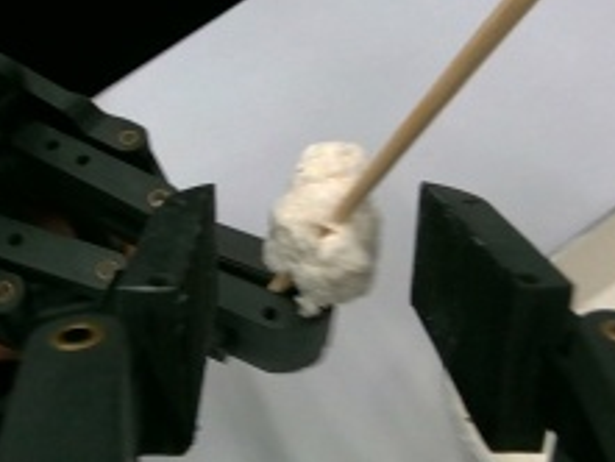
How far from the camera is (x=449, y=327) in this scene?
9.4 centimetres

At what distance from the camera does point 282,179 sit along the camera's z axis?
0.897 ft

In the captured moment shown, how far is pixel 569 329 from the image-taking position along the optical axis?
74 millimetres

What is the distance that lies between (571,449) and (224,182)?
0.24 meters

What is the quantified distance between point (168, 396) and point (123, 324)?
0.01 m

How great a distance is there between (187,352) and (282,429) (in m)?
0.12

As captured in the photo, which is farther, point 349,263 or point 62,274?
point 62,274

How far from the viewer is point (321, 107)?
0.980 feet

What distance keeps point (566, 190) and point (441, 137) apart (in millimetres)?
58

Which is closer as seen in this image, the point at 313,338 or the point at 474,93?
the point at 313,338

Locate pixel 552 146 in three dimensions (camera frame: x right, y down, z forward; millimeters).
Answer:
(87, -31, 221)

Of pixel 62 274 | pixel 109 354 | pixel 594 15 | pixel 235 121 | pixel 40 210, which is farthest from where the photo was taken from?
pixel 235 121

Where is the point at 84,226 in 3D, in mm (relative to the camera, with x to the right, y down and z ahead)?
(-61, -1, 161)

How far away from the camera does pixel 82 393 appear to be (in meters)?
0.06

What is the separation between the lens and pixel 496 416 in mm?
80

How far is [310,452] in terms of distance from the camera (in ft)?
0.60

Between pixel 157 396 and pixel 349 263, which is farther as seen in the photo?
pixel 349 263

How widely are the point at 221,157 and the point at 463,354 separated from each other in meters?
0.23

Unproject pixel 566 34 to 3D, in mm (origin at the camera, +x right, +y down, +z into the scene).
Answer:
(108, -83, 257)

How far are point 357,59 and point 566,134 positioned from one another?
12.6 centimetres

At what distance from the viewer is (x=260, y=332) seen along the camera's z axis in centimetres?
13.7

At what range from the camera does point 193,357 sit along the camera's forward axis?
8.3cm

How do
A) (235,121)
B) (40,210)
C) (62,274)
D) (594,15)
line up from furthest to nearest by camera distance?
(235,121) > (594,15) > (40,210) > (62,274)
